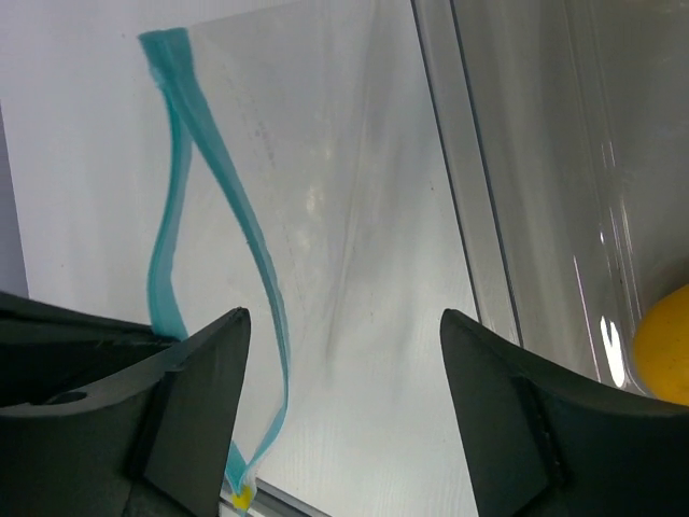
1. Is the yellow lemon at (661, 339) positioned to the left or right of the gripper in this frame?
Right.
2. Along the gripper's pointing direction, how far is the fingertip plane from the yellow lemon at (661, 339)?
1.9 centimeters.
